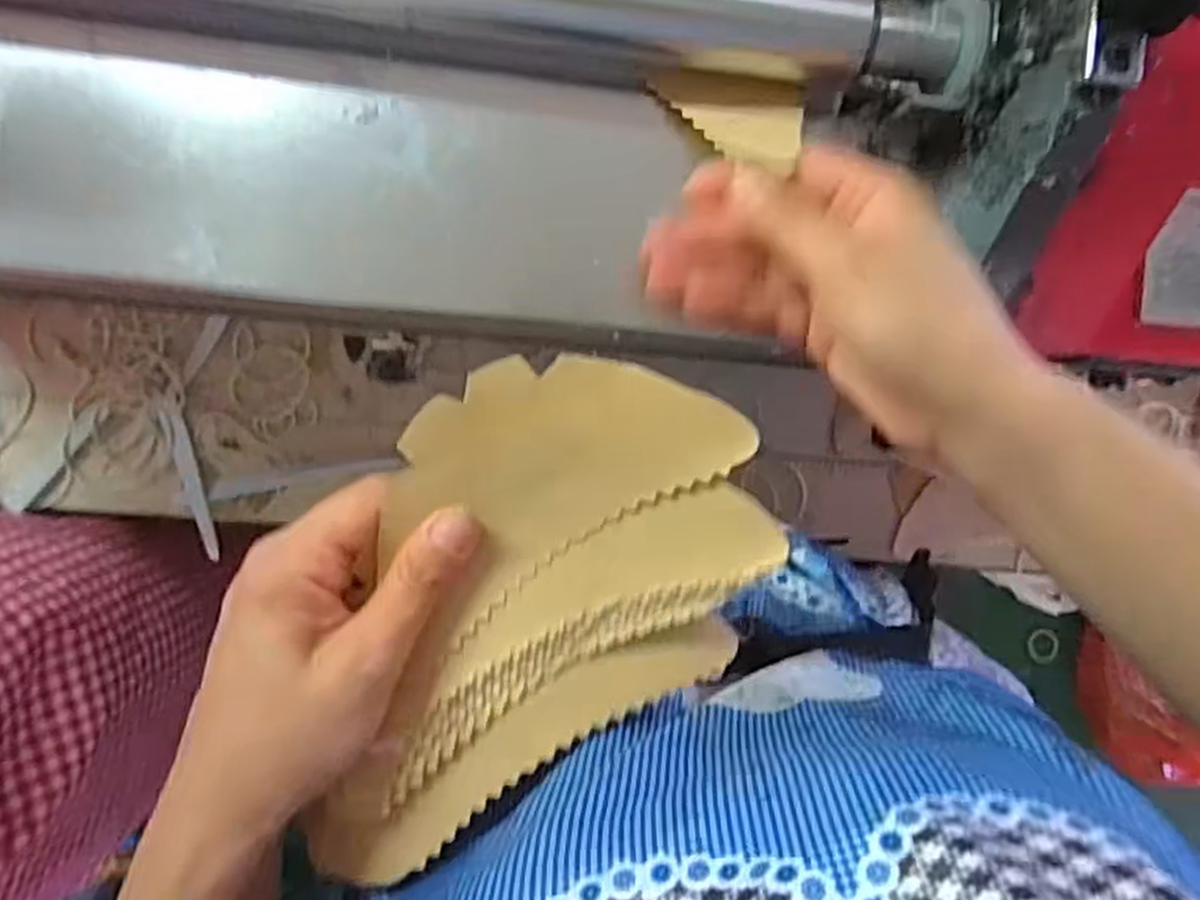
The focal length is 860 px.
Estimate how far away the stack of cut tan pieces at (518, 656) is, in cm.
30.8
